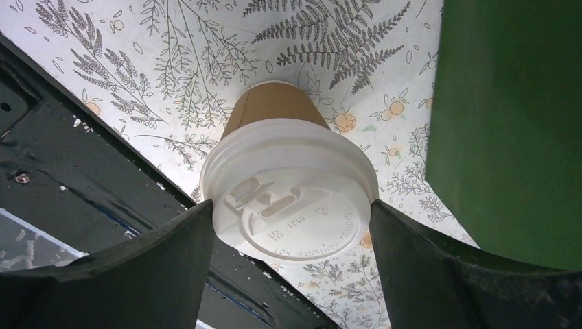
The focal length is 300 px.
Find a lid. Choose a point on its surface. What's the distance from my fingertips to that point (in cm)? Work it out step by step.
Where the fingertips would meet: at (292, 204), depth ≈ 14.9 cm
Lid: at (289, 181), depth ≈ 13.0 cm
Ahead = object depth - fingertip depth = 13.0 - 14.9 = -1.9 cm
Right of the fingertips ≈ -0.1 cm
Down from the fingertips ≈ -1.2 cm
Straight-line distance = sqrt(ahead^2 + right^2 + down^2) = sqrt((-1.9)^2 + (-0.1)^2 + (-1.2)^2) = 2.2 cm
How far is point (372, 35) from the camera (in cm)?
21.2
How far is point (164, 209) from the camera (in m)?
0.278
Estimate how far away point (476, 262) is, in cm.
7.0
